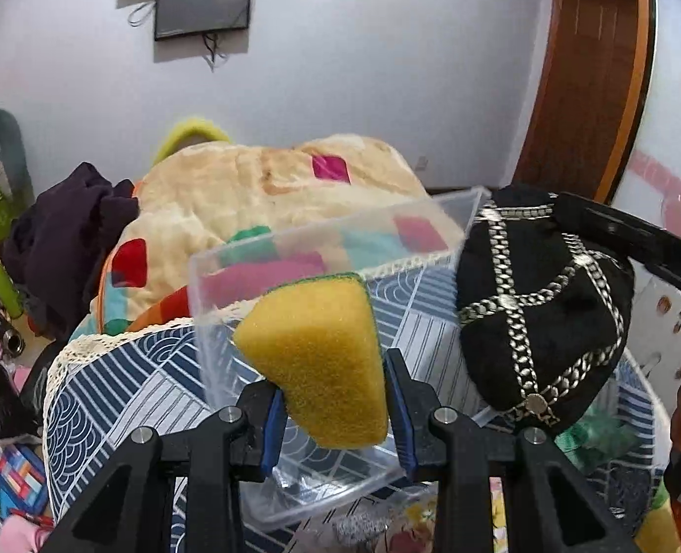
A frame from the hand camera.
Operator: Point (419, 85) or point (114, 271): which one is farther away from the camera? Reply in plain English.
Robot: Point (419, 85) is more distant.
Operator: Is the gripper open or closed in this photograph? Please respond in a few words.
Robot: Partly open, gripping an object
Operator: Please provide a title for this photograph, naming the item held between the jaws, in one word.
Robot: Sponge
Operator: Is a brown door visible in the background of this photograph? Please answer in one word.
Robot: Yes
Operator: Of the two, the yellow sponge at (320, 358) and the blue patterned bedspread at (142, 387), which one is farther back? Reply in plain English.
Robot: The blue patterned bedspread is more distant.
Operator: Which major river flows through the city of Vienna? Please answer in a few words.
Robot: The Danube River
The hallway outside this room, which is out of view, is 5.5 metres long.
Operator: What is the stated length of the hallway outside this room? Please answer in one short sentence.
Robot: The hallway is 5.5 metres long.
